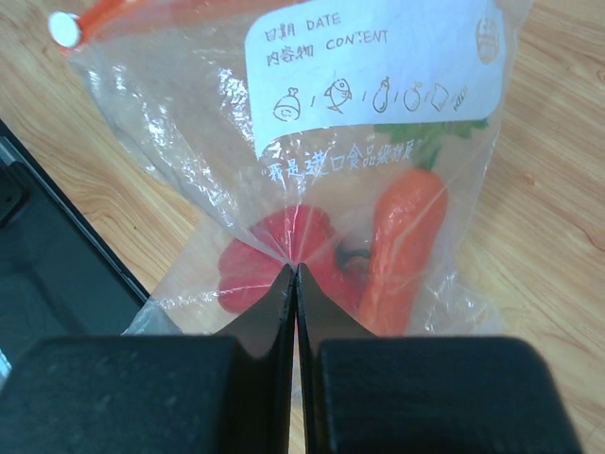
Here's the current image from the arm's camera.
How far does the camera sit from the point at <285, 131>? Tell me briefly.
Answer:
Estimated at 13.1 centimetres.
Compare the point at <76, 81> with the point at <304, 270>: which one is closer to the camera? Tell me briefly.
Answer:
The point at <304, 270> is the nearer one.
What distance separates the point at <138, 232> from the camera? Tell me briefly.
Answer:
32.4 centimetres from the camera.
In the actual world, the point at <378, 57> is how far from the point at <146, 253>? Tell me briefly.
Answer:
Best guess: 26.0 centimetres.
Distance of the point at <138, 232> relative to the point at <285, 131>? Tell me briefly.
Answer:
roughly 24.1 centimetres
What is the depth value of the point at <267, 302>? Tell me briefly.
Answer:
Roughly 10.0 centimetres.
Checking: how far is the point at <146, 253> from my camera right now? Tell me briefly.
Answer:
31.8 centimetres.
